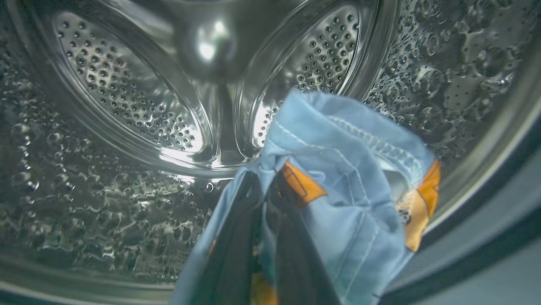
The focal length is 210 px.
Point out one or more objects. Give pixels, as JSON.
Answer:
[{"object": "perforated steel drum", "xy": [127, 97]}, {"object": "clothes", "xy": [338, 169]}]

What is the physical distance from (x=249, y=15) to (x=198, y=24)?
6.6cm

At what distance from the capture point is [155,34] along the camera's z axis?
26.7 centimetres

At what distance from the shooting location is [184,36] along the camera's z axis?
270mm

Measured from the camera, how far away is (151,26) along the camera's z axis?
0.844 ft

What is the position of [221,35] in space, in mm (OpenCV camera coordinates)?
(-62, -149, 274)

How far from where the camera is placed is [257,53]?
0.306 m

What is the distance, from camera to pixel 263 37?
0.957 ft

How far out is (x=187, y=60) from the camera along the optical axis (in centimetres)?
29.5

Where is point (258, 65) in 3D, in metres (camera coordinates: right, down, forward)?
(-0.014, -0.127, 0.321)

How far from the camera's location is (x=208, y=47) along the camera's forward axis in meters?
0.283

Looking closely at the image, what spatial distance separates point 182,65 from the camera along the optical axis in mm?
301

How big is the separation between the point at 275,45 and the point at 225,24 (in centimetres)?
7.6
